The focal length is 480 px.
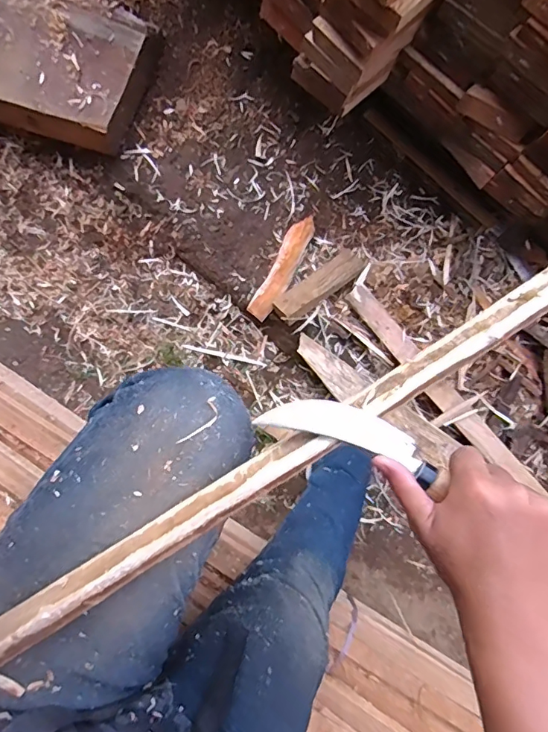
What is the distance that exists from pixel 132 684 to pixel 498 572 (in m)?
0.316

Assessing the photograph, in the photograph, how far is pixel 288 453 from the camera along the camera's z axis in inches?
13.17

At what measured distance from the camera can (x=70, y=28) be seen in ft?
3.285

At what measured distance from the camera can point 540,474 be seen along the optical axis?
1119mm

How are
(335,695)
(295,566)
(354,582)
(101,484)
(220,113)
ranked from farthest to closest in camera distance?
(220,113) > (354,582) > (335,695) > (295,566) > (101,484)

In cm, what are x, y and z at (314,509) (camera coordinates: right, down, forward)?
(7.0, 24.8, 82.7)

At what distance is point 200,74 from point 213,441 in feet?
3.539

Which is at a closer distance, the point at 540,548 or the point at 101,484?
the point at 540,548

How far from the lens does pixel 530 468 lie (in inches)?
44.20

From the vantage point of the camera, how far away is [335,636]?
814 millimetres

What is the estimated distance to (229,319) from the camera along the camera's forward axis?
1.122 metres

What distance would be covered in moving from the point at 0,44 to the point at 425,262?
3.371 ft

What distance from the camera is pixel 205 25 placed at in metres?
1.124

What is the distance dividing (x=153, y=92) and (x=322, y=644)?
3.858 ft

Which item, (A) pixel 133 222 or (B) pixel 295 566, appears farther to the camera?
(A) pixel 133 222

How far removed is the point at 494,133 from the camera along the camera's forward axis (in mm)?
843

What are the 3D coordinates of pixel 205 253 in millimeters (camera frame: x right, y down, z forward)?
(-158, -259, 1099)

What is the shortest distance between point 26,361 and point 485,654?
3.238 ft

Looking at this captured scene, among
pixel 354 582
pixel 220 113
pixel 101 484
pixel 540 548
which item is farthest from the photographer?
pixel 220 113

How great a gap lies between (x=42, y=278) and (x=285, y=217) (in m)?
0.584

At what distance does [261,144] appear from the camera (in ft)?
3.702

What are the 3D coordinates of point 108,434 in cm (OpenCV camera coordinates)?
(-12.9, 5.4, 37.2)
